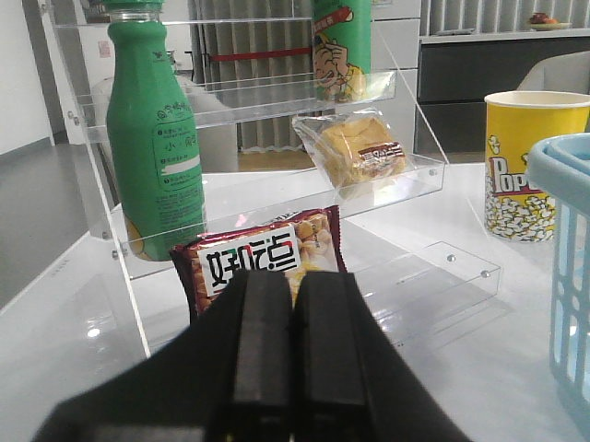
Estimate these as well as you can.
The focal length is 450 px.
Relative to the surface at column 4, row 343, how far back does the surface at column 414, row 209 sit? 10.6 inches
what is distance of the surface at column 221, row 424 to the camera 2.6 inches
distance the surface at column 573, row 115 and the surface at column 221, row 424 22.7 inches
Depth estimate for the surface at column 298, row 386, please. 3.0 inches
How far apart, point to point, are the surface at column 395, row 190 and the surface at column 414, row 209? 10.0 inches
